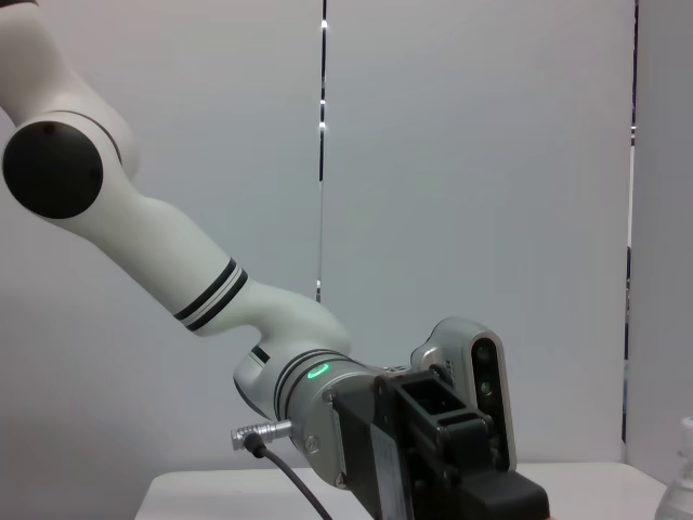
From where the picture was taken, the surface at x=192, y=317 is about 18 inches away.
Along the camera's viewing axis, the surface at x=288, y=30 is 32 inches out.
Taking depth into account, the surface at x=374, y=295 and the surface at x=470, y=121 are 10 inches apart.
The camera sees the surface at x=81, y=51 at a depth of 31 inches.
The camera is separated from the surface at x=197, y=265 by 18 inches.
The camera is separated from the surface at x=421, y=152 by 33 inches.
